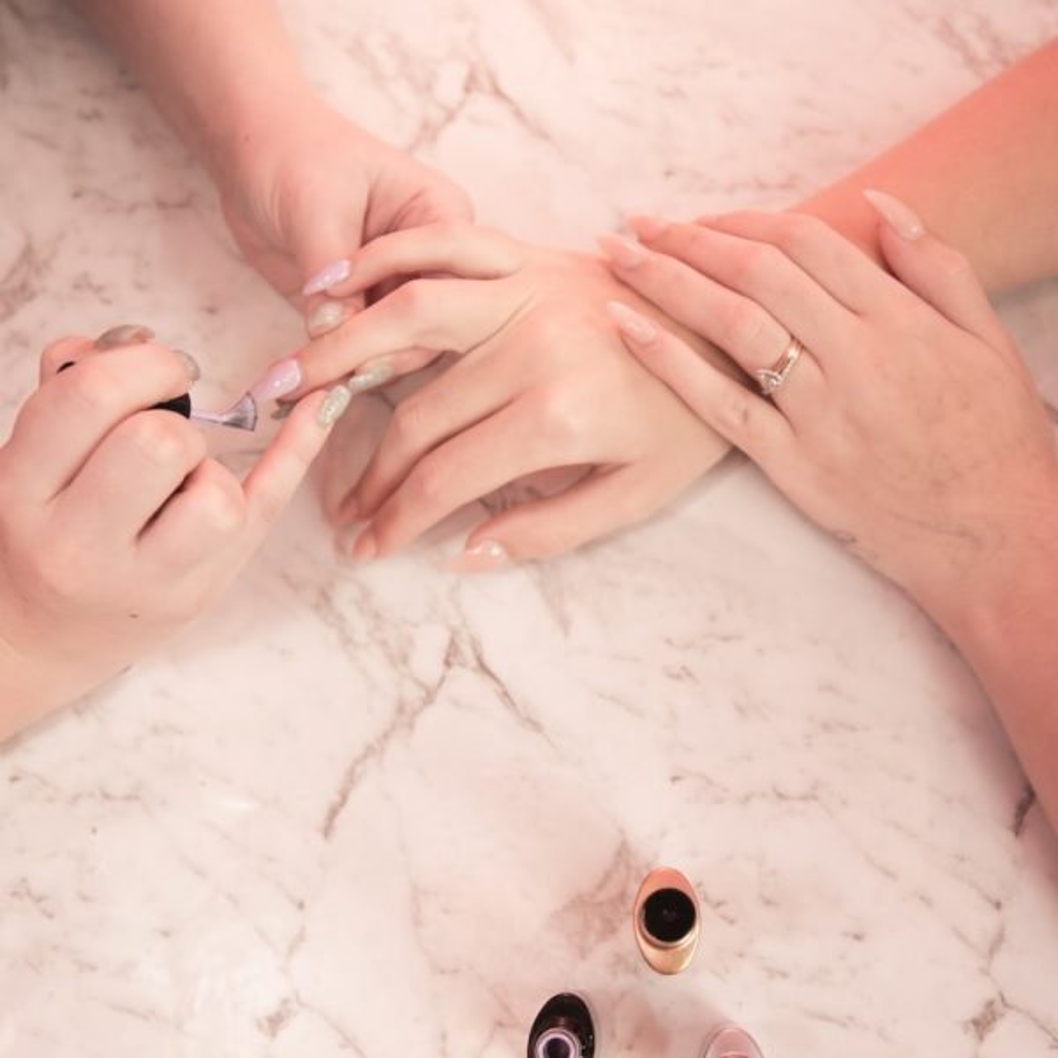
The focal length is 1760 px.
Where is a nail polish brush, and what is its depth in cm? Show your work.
Location: (201, 415)
Endpoints: (59, 369), (256, 420)
Size in pixels = √((256 - 59)² + (420 - 369)²) = 203 px
Real size ≈ 6.7 cm
Distance from the camera = focal length · real size / size in pixels = 1760 · 6.7 / 203 = 58.1 cm
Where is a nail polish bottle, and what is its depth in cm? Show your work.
Location: (667, 921)
Endpoints: (663, 868), (669, 972)
Size in pixels = √((669 - 663)² + (972 - 868)²) = 104 px
Real size ≈ 3.2 cm
Distance from the camera = focal length · real size / size in pixels = 1760 · 3.2 / 104 = 54.2 cm
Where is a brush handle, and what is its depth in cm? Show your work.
Location: (163, 404)
Endpoints: (62, 364), (189, 409)
Size in pixels = √((189 - 62)² + (409 - 364)²) = 135 px
Real size ≈ 4.0 cm
Distance from the camera = focal length · real size / size in pixels = 1760 · 4.0 / 135 = 52.1 cm
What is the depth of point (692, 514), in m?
0.604
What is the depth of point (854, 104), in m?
0.662
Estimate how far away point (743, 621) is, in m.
0.587
